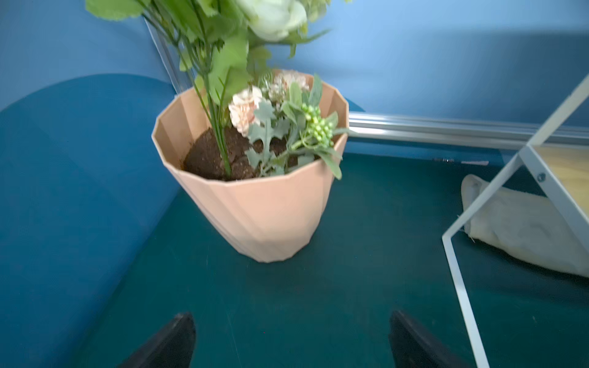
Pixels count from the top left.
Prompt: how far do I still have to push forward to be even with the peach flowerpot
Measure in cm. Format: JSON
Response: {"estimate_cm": 9.6}

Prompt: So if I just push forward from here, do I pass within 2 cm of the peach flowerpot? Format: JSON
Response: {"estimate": false}

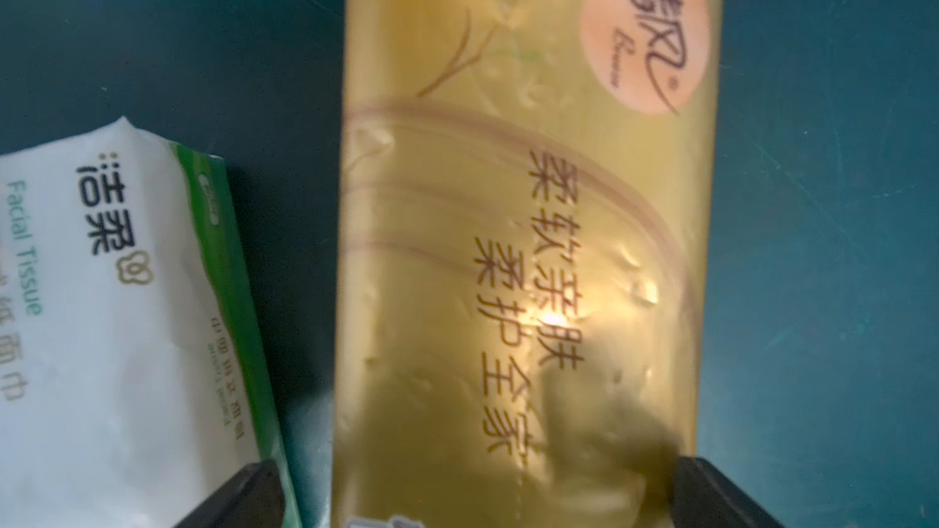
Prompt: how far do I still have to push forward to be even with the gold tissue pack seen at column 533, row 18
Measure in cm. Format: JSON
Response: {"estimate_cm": 2.8}

